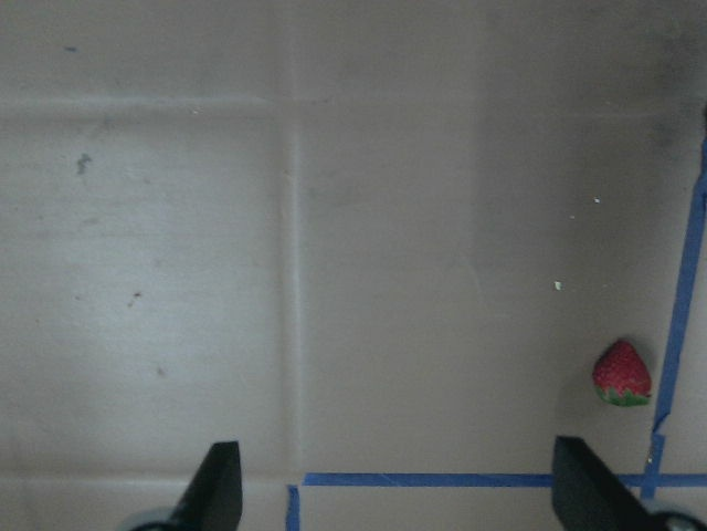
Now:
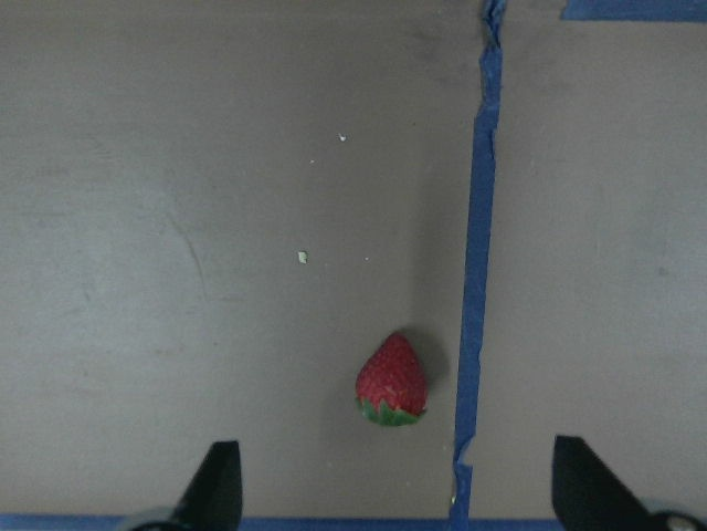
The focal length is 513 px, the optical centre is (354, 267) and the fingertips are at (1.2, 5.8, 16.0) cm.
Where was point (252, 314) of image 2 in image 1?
[516, 326]
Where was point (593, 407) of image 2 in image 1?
out of view
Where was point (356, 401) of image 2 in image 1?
[595, 387]
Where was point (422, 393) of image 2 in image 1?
[650, 383]
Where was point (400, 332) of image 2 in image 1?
[623, 338]
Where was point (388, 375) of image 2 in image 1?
[629, 371]
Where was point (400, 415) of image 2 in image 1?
[640, 399]
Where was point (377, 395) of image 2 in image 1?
[621, 385]
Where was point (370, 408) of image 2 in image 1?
[614, 394]
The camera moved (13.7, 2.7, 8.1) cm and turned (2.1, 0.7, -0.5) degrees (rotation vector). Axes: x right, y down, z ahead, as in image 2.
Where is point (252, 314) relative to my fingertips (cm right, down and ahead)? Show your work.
In image 1: (516, 326)
Lens distortion: small
Corrected for the turn = (516, 326) rotated by (-2.1, -0.7, 0.5) degrees = (509, 346)
Parallax in x = 509 − 252 = 257 px
Pixels from centre = 509 − 354 = 155 px
Depth = (focal length × move right − pixels from centre × move ahead) ÷ parallax = (513 × 13.7 − 155 × 8.1) ÷ 257 = (7028.1 − 1255.5) ÷ 257 = 5772.6 ÷ 257 = 22.5 cm
Right of the camera = (x − centre x) × depth ÷ focal length = (252 − 354) × 22.5 ÷ 513 = -4.5 cm
Down from the camera = (y − centre y) × depth ÷ focal length = (314 − 267) × 22.5 ÷ 513 = 2.1 cm
From the fingertips = (right, down, depth) − fingertips = (-4.5, 2.1, 22.5) − (1.2, 5.8, 16.0) = (-5.7, -3.7, 6.5) cm
Between the fingers? no
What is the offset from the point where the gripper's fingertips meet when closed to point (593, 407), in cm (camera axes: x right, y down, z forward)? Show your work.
In image 1: out of view, so can't triangulate
Estimated depth ≈ 23.2 cm
Right of the camera = (x − centre x) × depth ÷ focal length = (593 − 354) × 23.2 ÷ 513 = 10.8 cm
Down from the camera = (y − centre y) × depth ÷ focal length = (407 − 267) × 23.2 ÷ 513 = 6.3 cm
From the fingertips = (right, down, depth) − fingertips = (10.8, 6.3, 23.2) − (1.2, 5.8, 16.0) = (9.6, 0.5, 7.2) cm
Between the fingers? no
